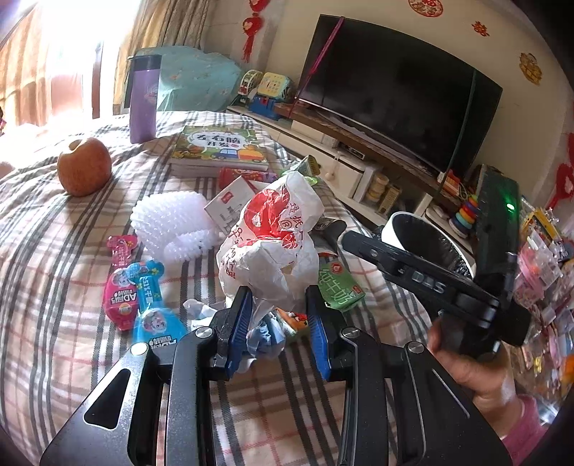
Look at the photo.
Prompt: If I'm looking through this camera, how far away is the white plastic bag at x=273, y=229?
[A] 0.319 metres
[B] 0.185 metres
[C] 0.107 metres
Response: [C]

Prompt: Is the camera closer to the point at x=438, y=356 than to the purple flask at x=144, y=100?
[A] No
[B] Yes
Response: [B]

Prompt: Find the distance between the white plastic bag at x=273, y=229 and the picture book at x=215, y=147.
[A] 0.122 metres
[B] 0.309 metres
[C] 0.194 metres
Response: [B]

Prompt: which of the point at x=343, y=299 and the TV at x=395, y=90 does the camera see from farther away
[A] the TV at x=395, y=90
[B] the point at x=343, y=299
Response: [A]

Prompt: Measure the straight-line distance from the point at x=343, y=299 to the TV at x=395, y=90.
[A] 1.314 metres
[B] 0.278 metres
[C] 0.604 metres
Response: [A]

Prompt: How far off is the picture book at x=215, y=147 from whoever took this picture?
[A] 0.168 metres
[B] 0.079 metres
[C] 0.356 metres
[D] 0.037 metres
Response: [C]

